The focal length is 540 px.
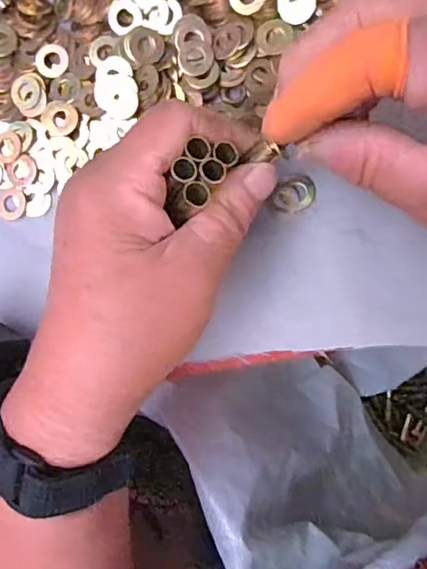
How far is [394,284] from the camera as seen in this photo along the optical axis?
0.257 meters

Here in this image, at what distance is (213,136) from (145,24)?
0.299 feet

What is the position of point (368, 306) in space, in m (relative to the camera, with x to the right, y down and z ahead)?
(0.071, 0.009, 0.260)

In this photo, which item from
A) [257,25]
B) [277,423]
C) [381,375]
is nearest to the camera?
[257,25]

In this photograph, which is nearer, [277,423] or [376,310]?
[376,310]

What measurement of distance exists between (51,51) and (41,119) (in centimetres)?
3.5

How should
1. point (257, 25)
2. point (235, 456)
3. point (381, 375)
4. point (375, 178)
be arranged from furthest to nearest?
1. point (381, 375)
2. point (235, 456)
3. point (257, 25)
4. point (375, 178)

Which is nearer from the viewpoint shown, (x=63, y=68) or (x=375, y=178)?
(x=375, y=178)

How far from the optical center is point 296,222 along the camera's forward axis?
0.261 metres

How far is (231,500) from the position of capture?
0.342m

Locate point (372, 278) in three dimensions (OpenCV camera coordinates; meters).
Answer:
(0.072, -0.004, 0.258)

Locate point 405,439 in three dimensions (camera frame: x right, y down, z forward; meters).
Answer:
(0.233, 0.189, 0.709)

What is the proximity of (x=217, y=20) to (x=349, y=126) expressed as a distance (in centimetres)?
9.9

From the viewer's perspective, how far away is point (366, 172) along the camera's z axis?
0.193m

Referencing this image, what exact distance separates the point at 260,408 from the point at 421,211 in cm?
26.2

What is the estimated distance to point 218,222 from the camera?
0.656 feet

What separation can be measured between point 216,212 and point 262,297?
0.235 feet

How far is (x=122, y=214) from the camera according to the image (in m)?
0.183

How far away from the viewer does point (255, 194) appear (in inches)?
8.29

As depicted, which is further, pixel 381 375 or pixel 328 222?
pixel 381 375

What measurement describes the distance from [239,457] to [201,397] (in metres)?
0.044

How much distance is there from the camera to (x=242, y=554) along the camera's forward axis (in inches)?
13.05

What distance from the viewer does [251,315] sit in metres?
0.260
